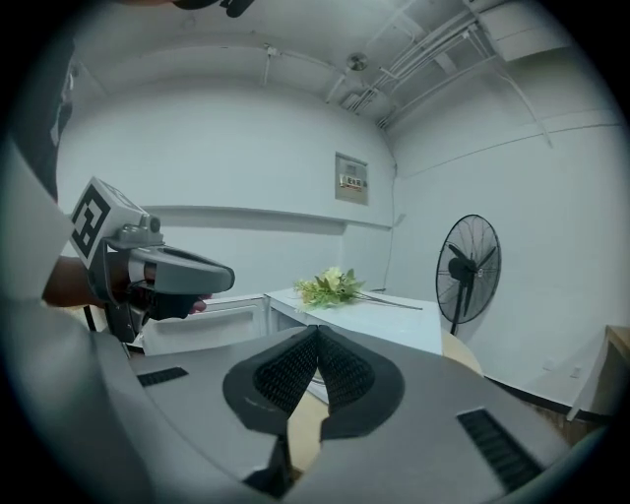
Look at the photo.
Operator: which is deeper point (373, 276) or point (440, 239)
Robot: Point (373, 276).
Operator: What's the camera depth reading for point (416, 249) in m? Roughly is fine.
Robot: 1.5m.
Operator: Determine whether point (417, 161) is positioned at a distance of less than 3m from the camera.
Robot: Yes.
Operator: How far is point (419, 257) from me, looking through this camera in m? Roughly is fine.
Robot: 1.5m.
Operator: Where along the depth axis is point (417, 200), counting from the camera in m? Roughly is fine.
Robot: 1.5m.
